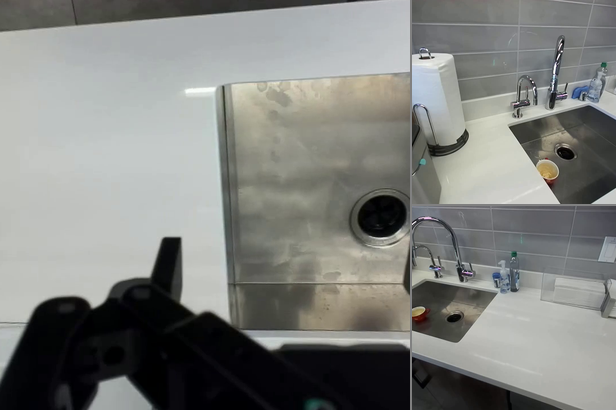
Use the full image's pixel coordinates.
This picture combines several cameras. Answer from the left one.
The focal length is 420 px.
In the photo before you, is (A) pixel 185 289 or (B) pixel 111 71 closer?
(B) pixel 111 71

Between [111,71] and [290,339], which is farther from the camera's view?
[290,339]

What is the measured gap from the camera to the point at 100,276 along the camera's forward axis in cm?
70.2

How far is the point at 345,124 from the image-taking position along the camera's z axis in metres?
0.716

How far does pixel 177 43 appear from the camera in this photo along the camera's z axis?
1.781ft

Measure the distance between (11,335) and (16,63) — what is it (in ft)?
1.553

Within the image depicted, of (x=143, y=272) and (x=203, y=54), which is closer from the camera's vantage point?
(x=203, y=54)

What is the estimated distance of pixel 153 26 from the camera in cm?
53.9

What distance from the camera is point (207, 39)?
1.756 ft

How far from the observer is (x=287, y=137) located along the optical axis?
2.424 feet

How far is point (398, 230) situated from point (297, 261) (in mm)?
198

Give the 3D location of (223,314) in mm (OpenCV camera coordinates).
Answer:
(31, 184, 697)

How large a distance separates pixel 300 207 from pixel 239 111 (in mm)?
215

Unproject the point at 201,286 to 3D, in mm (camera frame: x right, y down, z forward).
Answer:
(-5, 132, 680)

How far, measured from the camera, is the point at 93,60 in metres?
0.567

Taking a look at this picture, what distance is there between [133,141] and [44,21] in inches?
38.33

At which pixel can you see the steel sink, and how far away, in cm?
(314, 170), 75.6 cm

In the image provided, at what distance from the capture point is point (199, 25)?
1.741 ft
